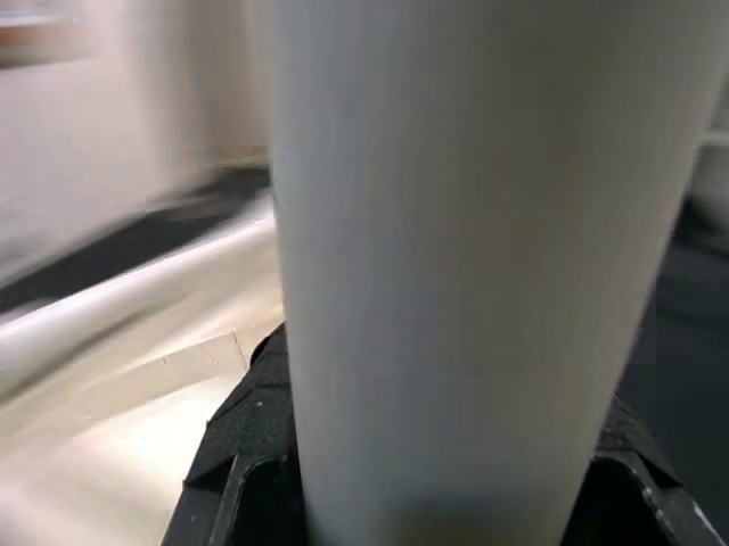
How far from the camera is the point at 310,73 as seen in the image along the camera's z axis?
0.049 m

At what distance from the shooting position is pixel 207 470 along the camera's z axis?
57 mm

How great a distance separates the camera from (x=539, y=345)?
5.3 centimetres

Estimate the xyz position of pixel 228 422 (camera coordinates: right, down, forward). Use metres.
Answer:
(-0.019, 0.022, 0.064)

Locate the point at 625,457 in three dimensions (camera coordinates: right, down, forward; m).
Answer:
(0.034, 0.025, 0.060)

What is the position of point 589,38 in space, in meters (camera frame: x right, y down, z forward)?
(0.021, -0.021, 0.042)

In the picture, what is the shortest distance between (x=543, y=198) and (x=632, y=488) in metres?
0.039

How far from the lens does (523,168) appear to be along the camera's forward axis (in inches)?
1.82

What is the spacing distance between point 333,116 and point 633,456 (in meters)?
0.057

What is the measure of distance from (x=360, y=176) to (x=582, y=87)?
23 mm

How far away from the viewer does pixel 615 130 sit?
0.045 m

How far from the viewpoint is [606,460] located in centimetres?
6.0

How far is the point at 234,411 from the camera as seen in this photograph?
0.066 m

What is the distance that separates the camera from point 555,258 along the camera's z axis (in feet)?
0.161

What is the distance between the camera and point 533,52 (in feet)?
0.141

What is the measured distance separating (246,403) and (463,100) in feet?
0.163

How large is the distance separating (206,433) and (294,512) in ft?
0.052
